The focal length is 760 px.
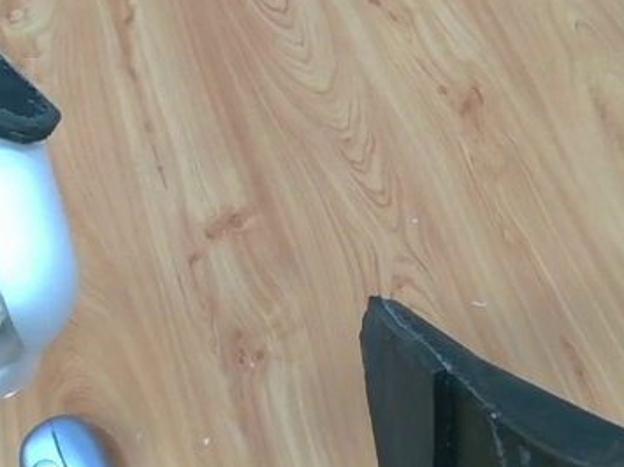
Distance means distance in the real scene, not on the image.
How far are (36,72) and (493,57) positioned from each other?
13.36 inches

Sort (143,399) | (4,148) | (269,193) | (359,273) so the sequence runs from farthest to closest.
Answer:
1. (269,193)
2. (359,273)
3. (143,399)
4. (4,148)

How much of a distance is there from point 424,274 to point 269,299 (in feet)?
0.306

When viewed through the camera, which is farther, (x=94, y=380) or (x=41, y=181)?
(x=94, y=380)

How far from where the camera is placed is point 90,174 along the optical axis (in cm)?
51.7

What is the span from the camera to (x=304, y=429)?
42.4 centimetres

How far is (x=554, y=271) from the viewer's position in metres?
0.461

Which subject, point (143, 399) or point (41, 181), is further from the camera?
point (143, 399)

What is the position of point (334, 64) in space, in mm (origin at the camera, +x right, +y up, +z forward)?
(15, 121, 546)

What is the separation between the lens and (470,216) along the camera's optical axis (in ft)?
1.579

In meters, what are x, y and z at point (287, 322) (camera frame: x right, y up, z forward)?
(-0.016, -0.053, 0.455)

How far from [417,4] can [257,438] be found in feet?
1.095

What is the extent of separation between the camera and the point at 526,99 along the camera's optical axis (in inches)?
20.44

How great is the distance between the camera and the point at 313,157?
51.1cm

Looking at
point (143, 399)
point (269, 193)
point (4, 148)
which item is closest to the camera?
point (4, 148)

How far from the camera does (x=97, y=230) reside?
0.495 metres

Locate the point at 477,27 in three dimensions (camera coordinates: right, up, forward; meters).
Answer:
(0.114, 0.146, 0.552)

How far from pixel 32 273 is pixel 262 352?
1.029 ft

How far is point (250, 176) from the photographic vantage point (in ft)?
1.663

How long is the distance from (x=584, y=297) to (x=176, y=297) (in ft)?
0.778

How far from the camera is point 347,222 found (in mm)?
485

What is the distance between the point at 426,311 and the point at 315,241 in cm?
8.0
